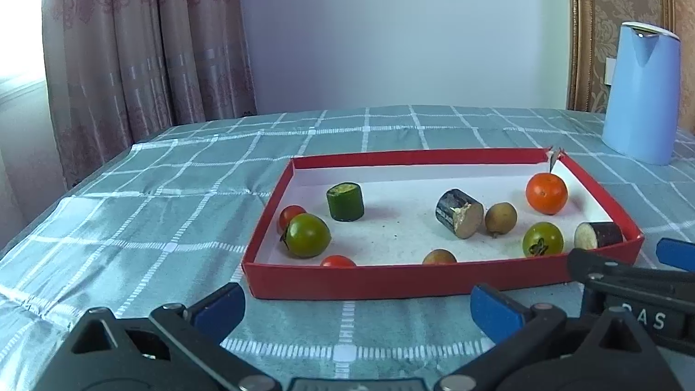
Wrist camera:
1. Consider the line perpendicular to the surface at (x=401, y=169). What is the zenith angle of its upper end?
About 73°.
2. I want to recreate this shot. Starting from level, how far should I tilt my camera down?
About 28°.
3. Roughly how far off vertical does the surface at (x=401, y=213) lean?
About 89°.
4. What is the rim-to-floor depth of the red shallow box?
About 3 cm.
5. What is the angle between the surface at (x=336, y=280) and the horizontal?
About 86°.
